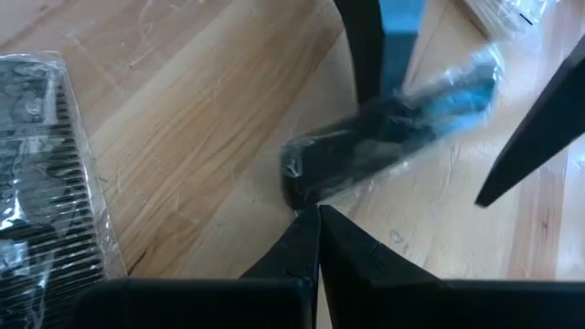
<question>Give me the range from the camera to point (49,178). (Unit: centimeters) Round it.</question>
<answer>8</answer>
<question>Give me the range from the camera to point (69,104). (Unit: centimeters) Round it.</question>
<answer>9</answer>
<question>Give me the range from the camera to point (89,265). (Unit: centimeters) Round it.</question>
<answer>8</answer>
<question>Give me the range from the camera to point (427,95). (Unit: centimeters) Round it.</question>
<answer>11</answer>
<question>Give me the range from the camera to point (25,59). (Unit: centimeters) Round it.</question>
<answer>9</answer>
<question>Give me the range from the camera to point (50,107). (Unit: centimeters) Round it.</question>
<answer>9</answer>
